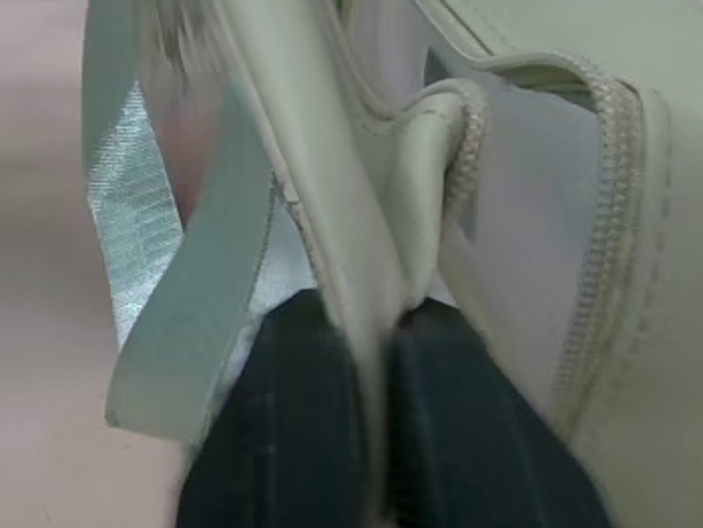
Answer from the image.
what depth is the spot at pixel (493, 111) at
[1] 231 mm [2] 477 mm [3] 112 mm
3
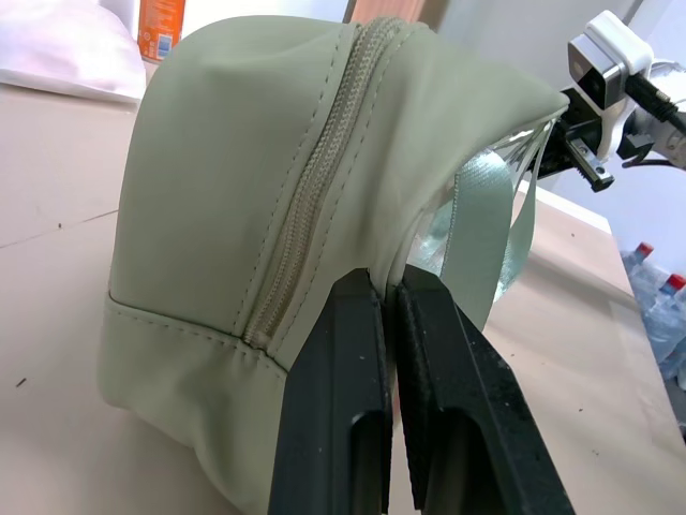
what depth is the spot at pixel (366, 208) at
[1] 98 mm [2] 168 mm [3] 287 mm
1
